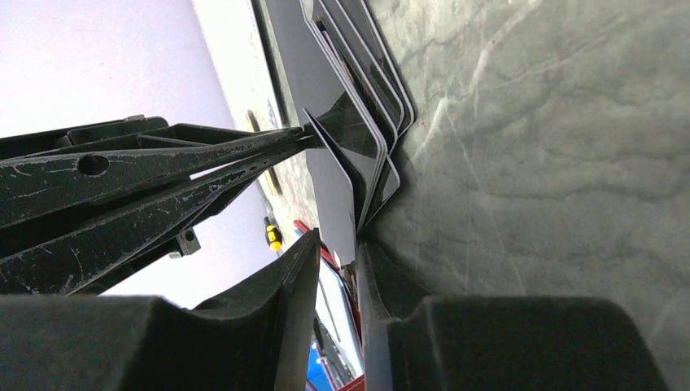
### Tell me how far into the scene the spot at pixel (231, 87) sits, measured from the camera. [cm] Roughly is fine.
About 53 centimetres from the camera.

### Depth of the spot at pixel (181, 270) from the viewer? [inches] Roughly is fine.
Depth: 32 inches.

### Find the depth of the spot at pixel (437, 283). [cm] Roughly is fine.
10 centimetres.

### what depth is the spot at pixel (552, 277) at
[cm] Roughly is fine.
6 centimetres.

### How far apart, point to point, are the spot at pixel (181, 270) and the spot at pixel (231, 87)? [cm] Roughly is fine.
About 49 centimetres apart.

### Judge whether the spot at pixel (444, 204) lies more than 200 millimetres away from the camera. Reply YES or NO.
NO

